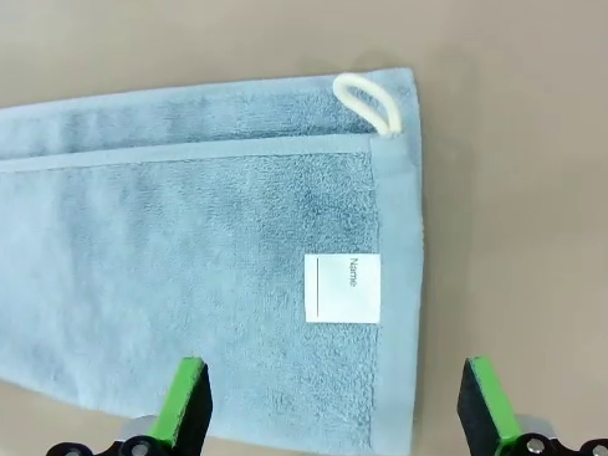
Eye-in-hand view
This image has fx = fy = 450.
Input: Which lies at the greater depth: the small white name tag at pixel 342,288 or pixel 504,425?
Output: the small white name tag at pixel 342,288
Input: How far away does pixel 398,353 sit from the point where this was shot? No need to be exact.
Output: 20 centimeters
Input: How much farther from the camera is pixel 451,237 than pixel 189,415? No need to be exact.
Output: 8 centimeters
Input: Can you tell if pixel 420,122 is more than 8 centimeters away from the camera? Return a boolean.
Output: true
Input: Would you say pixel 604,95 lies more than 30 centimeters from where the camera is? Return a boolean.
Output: false
